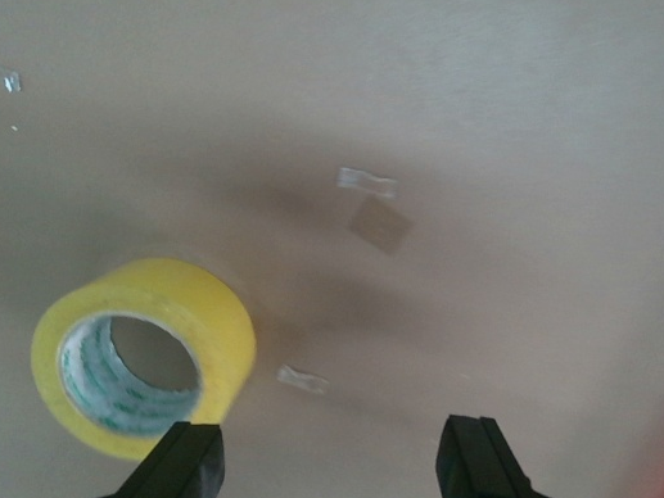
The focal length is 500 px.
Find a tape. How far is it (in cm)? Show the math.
Pixel: (116, 412)
Edge pixels: (46, 402), (244, 309)
Size in the image = sqrt((244 - 46)**2 + (402 - 309)**2) = 219 px
True size ~ 12.0 cm
Depth = focal length * true size / size in the image = 500 * 12.0 / 219 = 27.4 cm
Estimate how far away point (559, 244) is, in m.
0.276
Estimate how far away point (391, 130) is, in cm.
26.3
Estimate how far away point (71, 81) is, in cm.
26.7
